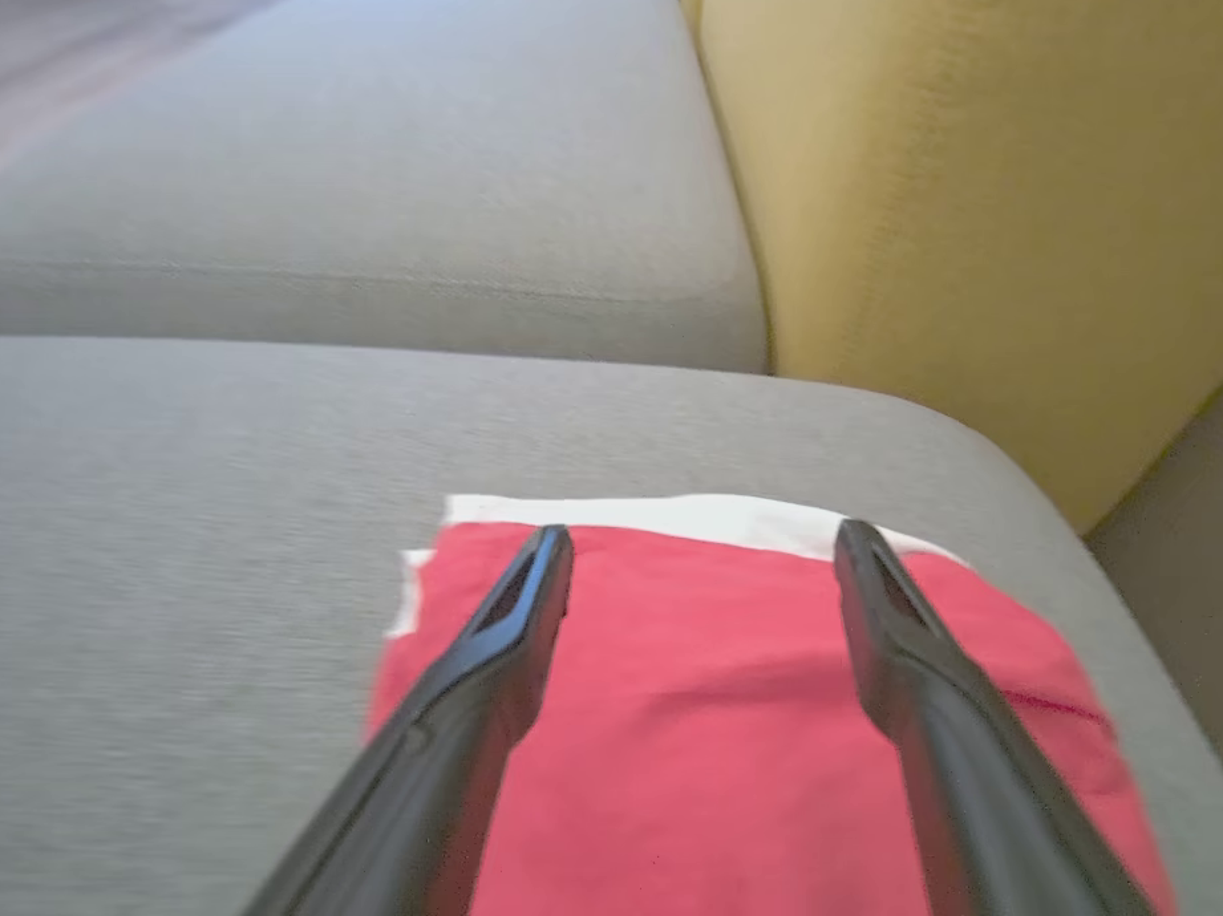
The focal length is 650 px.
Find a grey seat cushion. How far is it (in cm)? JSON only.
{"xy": [417, 170], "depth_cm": 46.3}
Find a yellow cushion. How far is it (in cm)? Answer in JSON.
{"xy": [1066, 150], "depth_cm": 31.9}
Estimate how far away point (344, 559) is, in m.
0.207
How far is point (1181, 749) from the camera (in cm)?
22.5
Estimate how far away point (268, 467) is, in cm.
23.4
